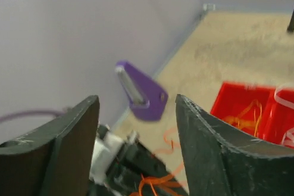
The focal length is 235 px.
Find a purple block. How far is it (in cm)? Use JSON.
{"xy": [142, 92], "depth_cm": 67.5}
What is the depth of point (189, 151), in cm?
11.0
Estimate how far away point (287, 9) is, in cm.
71.7
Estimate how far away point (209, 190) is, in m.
0.08
